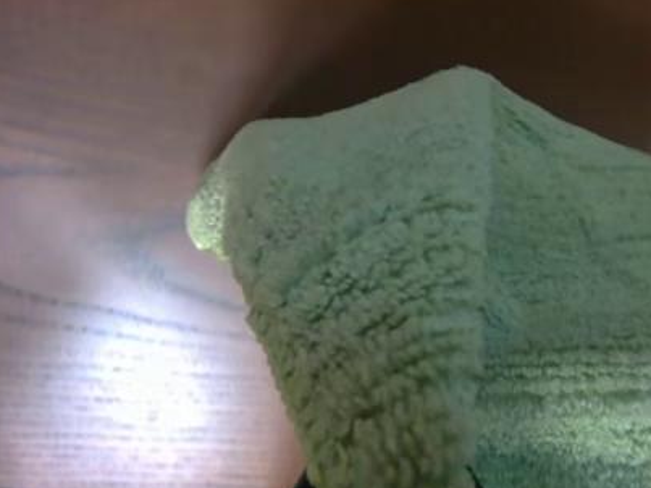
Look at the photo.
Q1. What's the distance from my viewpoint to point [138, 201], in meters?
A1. 0.283

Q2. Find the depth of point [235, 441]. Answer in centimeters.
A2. 33.1

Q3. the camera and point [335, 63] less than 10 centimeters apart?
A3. no

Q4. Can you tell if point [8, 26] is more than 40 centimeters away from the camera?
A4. no

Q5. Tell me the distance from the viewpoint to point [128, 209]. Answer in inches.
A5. 11.1

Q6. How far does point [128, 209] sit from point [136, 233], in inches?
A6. 0.5

